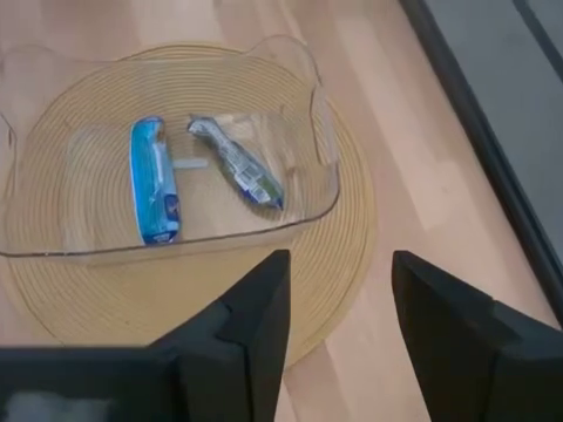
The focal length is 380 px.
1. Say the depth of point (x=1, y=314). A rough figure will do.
Looks like 34 centimetres.
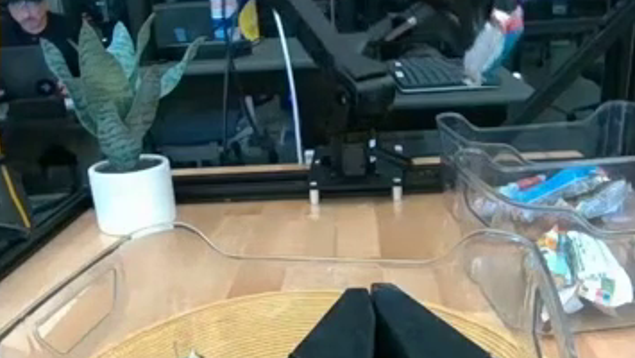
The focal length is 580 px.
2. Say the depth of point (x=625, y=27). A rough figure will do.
Looks like 70 centimetres.
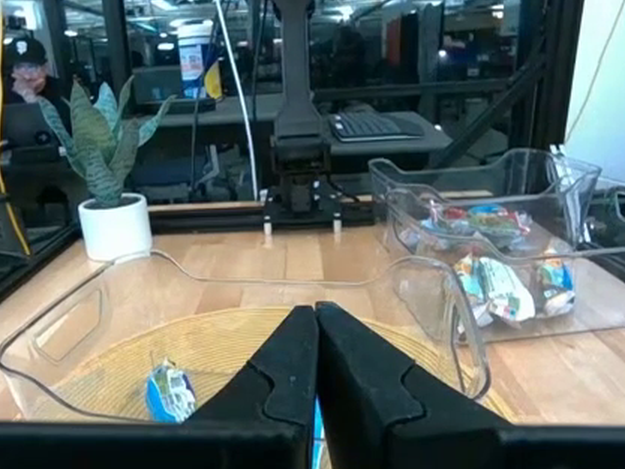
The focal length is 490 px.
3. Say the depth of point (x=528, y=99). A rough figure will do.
Looks like 75 centimetres.
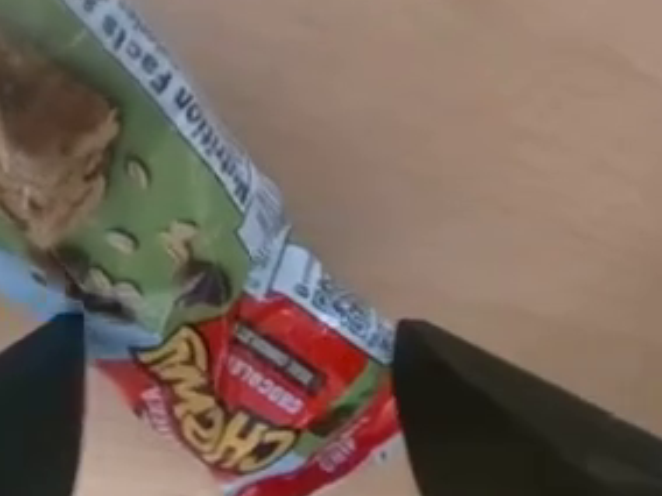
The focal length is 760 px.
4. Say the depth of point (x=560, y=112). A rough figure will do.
Looks like 14 centimetres.
